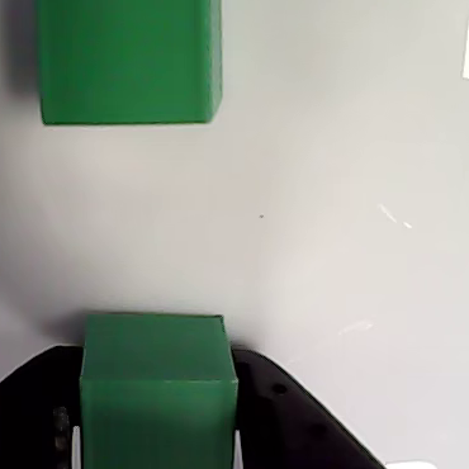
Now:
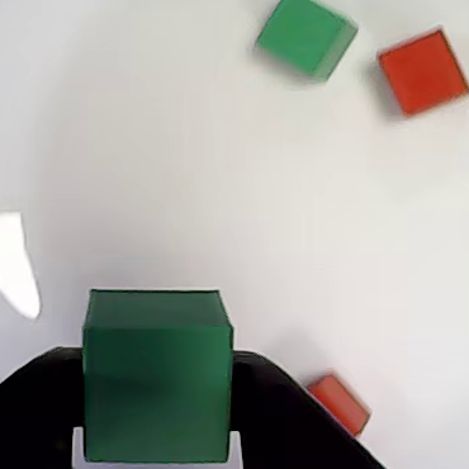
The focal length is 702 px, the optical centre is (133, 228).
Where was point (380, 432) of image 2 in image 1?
out of view
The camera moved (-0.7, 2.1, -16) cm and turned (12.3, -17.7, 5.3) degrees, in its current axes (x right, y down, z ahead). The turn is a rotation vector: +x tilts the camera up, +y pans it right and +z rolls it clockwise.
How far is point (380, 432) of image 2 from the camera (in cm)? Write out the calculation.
Same point in image 1: out of view, so can't triangulate
Depth by eye: about 20.8 cm
